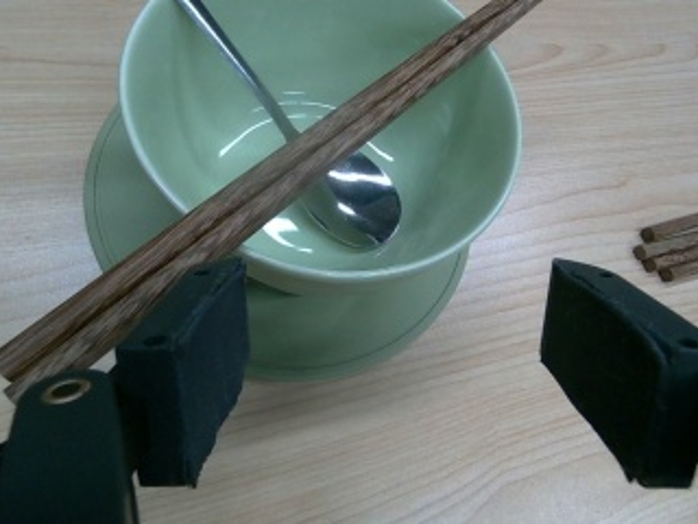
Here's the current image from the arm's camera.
### the depth at the green bowl seen at 478,140?
16.6 centimeters

### Find out if the spot at pixel 494,457 is farther than 30 centimeters from the camera
Answer yes or no.
no

### Distance of the spot at pixel 203,308 from the lens?
7.7 centimeters

### how far is it the spot at pixel 494,457 to the spot at pixel 107,217
17.3 centimeters

### Tell me: the spot at pixel 27,171 or the spot at pixel 79,387, which is nearer the camera?
the spot at pixel 79,387

### Is the gap between the camera and the spot at pixel 214,158 smaller than 40 centimeters? Answer yes or no.
yes

### From this vantage point, how far off is the spot at pixel 107,217?
17.8 centimeters

